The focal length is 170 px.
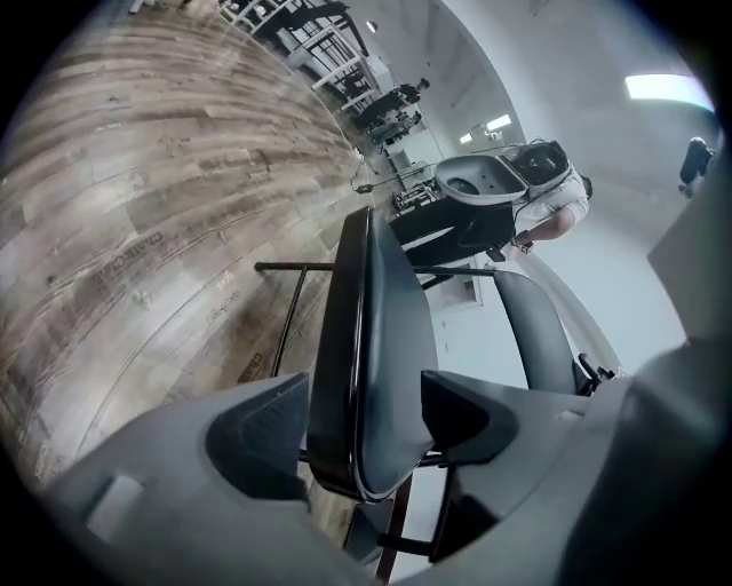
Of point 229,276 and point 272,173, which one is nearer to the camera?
point 229,276

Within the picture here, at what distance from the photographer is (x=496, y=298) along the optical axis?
152.9 cm

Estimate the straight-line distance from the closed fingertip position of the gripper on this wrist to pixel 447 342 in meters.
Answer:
1.62

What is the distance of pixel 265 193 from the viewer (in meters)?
0.59

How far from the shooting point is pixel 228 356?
35.1 cm

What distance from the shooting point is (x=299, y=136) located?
90.7 centimetres

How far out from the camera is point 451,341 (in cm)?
146.6

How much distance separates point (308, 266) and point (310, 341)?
0.28m

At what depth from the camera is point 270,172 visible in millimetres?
631

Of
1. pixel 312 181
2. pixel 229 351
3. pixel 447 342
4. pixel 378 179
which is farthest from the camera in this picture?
pixel 378 179

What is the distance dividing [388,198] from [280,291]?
3007 millimetres

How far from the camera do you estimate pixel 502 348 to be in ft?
3.77

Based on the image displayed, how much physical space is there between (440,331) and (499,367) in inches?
25.36

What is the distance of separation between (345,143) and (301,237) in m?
1.98

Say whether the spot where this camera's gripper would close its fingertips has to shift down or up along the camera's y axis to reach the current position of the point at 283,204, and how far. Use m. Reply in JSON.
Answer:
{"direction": "up", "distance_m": 0.433}

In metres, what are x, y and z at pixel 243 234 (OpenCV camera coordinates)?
(-0.391, -0.185, 0.473)

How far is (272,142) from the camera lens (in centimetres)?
67.7

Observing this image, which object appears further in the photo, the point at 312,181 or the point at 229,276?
the point at 312,181

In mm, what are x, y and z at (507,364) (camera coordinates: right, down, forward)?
(1083, 557, 1039)

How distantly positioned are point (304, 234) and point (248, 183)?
1.034 ft

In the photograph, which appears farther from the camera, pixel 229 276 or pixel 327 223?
pixel 327 223

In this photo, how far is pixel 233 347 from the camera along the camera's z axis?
1.215ft

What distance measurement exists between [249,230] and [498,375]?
168.6 centimetres

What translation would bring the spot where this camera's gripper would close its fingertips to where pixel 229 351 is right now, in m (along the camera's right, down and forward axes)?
(-0.350, 0.099, 0.247)

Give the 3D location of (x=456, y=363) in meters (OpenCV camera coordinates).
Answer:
(0.766, 0.600, 1.280)

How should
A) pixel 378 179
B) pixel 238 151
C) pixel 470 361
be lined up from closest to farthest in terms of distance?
pixel 238 151, pixel 470 361, pixel 378 179

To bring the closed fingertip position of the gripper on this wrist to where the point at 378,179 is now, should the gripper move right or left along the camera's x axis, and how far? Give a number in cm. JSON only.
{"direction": "right", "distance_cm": 22.4}
